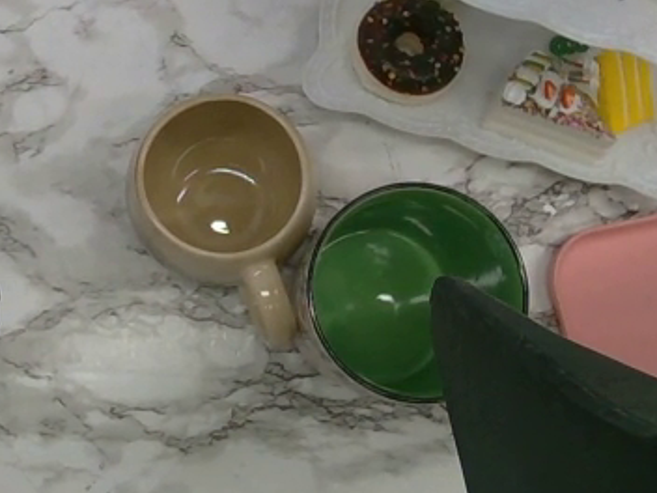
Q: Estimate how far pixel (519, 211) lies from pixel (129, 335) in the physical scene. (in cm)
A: approximately 25.1 centimeters
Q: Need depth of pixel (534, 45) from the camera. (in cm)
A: approximately 47.7 centimeters
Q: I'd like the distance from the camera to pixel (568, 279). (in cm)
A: approximately 46.7 centimeters
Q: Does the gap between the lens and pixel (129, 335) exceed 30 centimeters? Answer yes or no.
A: yes
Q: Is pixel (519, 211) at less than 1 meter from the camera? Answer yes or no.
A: yes
